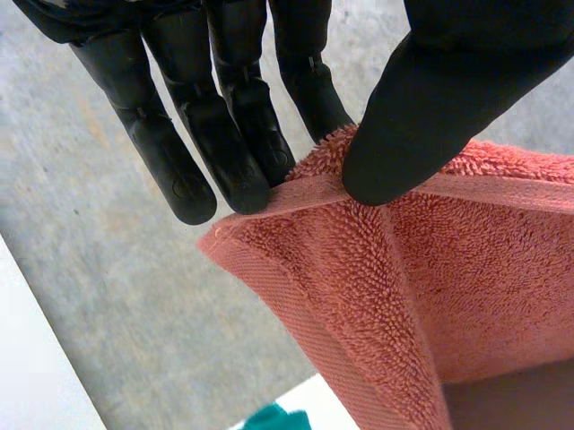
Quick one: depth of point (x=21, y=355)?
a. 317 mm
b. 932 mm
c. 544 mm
c
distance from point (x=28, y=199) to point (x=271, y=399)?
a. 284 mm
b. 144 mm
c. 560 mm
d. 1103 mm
c
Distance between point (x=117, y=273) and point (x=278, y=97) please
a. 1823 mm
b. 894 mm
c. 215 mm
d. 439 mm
d
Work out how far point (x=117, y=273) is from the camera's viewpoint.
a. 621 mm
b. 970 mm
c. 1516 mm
a
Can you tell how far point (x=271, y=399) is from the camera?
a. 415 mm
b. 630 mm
b
